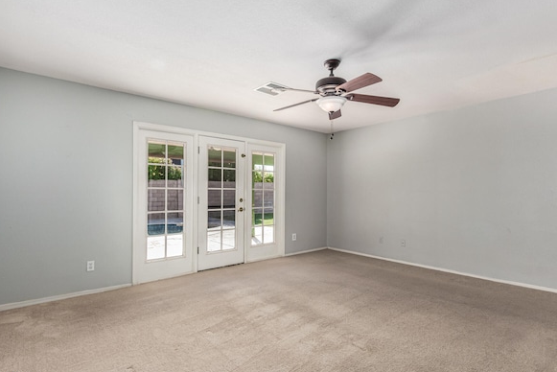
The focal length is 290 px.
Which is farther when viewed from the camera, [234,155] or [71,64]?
[234,155]

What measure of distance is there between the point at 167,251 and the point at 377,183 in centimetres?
382

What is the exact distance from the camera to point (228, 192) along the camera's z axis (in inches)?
189

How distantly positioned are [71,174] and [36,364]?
6.80 ft

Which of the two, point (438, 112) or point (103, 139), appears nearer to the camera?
point (103, 139)

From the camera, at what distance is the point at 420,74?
125 inches

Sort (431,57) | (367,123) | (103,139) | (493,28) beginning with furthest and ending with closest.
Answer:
(367,123) > (103,139) > (431,57) > (493,28)

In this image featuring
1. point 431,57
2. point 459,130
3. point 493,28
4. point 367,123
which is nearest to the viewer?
point 493,28

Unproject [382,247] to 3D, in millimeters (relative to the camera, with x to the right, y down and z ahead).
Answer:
(1934, 1146, 5319)

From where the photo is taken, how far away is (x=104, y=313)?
9.54ft

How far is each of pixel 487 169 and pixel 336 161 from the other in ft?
8.88

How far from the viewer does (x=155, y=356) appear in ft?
7.04

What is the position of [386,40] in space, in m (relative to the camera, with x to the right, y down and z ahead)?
(0.92, -1.23, 2.47)

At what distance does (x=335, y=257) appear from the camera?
5420mm

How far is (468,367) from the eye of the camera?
199 centimetres

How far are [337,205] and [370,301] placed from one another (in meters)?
3.00

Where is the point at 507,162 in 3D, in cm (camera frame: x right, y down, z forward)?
(313, -32, 394)

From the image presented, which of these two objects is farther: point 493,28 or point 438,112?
point 438,112

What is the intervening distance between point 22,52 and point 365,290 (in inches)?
173

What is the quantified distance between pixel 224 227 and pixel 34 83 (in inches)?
116

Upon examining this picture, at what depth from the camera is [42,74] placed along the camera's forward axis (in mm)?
3241

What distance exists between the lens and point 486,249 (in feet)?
13.4

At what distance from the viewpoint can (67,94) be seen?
3403 mm
